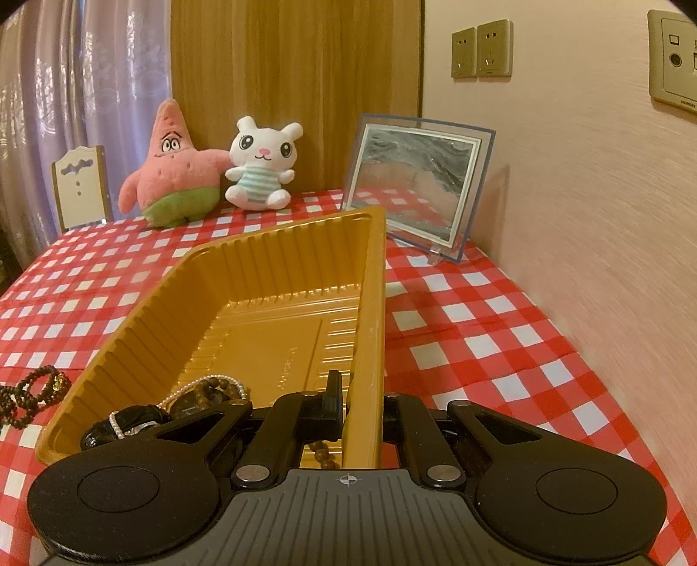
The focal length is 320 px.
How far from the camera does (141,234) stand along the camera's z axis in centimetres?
50.6

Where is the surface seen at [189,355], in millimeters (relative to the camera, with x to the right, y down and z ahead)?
(-129, 44, 241)

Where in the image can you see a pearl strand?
(204, 378)

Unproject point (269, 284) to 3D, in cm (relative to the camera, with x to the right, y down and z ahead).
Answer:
(-7.2, -1.5, 29.2)

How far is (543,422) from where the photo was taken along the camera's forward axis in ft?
0.659

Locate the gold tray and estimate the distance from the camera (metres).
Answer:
(279, 269), 0.286 metres

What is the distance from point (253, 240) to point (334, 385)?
21.9cm

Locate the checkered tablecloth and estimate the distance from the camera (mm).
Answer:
(479, 313), 312 mm

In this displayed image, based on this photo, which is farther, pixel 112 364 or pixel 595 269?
pixel 595 269

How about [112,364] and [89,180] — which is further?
[89,180]

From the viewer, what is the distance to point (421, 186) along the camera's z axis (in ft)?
1.292

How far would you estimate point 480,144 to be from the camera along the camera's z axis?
0.328m

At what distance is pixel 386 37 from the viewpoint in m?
0.475

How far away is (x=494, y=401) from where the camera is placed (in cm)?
22.3

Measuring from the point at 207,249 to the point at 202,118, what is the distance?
0.393 meters

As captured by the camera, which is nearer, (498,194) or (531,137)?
(531,137)

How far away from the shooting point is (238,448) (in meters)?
0.075

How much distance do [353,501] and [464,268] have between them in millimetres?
373

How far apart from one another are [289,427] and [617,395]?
28.7cm

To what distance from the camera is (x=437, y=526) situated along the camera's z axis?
4.2 cm
